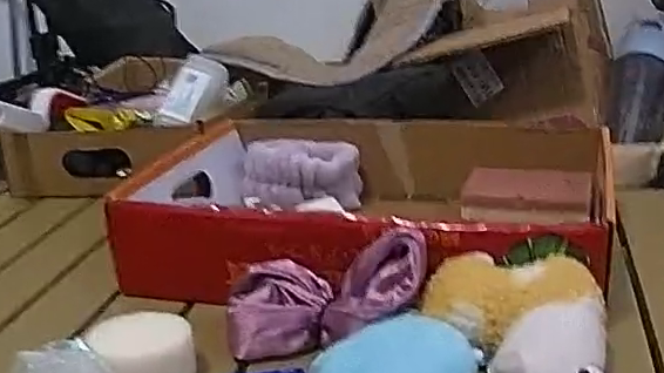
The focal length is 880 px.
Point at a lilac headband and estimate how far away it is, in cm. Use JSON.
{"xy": [303, 170], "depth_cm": 69.0}
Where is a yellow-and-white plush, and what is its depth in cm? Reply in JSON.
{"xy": [537, 329], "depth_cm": 40.7}
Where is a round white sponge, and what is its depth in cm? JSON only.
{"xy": [141, 358], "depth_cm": 44.7}
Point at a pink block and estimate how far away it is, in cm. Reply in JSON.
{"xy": [526, 194], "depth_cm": 62.6}
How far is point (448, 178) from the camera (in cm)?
70.8
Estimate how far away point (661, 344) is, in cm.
46.1
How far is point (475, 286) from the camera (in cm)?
45.1
